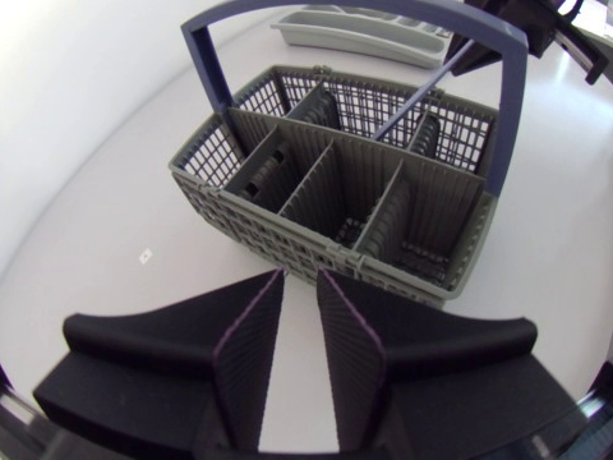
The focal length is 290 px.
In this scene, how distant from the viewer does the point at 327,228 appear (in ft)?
0.760

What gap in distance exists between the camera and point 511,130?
10.7 cm

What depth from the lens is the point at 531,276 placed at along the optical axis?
0.211 metres

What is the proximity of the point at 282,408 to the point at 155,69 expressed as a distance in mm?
691

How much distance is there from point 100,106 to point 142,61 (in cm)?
13.9

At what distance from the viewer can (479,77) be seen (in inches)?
14.17

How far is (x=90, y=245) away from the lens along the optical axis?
0.353m

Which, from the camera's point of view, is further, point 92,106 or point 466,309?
point 92,106

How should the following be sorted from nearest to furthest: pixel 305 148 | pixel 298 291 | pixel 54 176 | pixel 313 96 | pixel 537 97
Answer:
1. pixel 305 148
2. pixel 313 96
3. pixel 298 291
4. pixel 537 97
5. pixel 54 176

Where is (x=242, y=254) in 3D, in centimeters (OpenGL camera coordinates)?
(-6.6, -2.6, -29.2)

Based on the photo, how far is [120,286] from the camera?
303 mm

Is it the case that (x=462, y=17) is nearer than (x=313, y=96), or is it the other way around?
(x=462, y=17)

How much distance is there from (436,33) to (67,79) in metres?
0.757

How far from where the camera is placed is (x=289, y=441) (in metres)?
0.192

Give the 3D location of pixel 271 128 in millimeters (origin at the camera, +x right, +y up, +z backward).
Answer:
(-28, 81, -219)

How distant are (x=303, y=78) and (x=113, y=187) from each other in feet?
1.216

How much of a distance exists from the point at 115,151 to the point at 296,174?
44.7cm

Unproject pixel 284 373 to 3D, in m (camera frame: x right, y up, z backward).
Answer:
(-0.018, -0.122, -0.224)

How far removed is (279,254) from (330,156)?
0.252 ft

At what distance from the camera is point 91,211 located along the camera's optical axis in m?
0.393

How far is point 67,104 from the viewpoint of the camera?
1.311ft

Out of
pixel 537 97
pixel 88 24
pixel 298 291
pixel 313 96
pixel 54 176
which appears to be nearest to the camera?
pixel 313 96
